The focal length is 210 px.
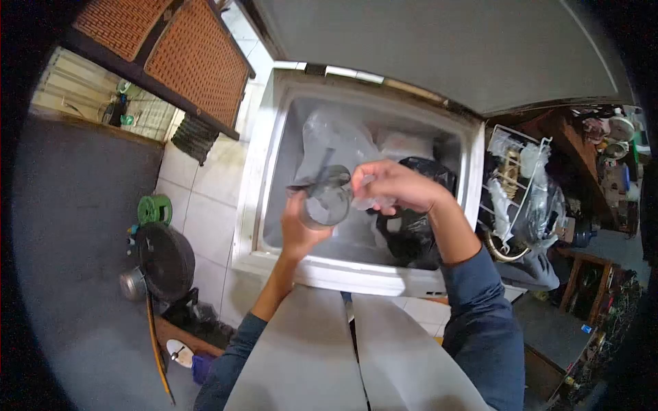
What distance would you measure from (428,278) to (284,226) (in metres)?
0.345

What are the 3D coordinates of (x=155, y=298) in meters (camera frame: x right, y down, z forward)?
(-1.283, 0.615, 0.996)

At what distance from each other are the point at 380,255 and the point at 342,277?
0.197 meters

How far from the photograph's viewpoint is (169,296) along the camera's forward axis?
1.047 meters

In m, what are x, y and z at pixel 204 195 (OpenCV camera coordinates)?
(-0.875, -0.111, 1.221)

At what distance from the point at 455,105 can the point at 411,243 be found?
36.7cm

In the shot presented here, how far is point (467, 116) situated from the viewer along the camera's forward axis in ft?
1.360

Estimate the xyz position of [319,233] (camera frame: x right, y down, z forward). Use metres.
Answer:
(-0.028, 0.038, 0.377)

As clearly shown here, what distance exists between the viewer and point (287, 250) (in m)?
0.371

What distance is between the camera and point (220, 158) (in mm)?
1188

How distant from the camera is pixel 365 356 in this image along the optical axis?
0.633 ft

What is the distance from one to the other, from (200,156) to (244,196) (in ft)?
3.667

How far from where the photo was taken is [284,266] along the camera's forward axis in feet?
1.197

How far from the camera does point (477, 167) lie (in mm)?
430

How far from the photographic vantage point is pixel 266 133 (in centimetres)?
40.4

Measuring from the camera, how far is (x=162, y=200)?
1.152 meters
